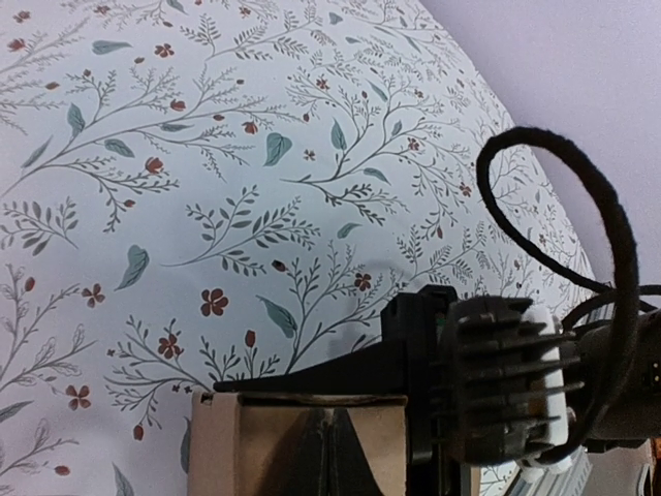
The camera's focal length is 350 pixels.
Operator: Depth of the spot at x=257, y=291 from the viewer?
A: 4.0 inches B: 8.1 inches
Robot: B
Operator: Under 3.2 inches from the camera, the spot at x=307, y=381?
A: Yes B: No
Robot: B
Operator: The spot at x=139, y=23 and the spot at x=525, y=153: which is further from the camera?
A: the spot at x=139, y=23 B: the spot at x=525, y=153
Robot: B
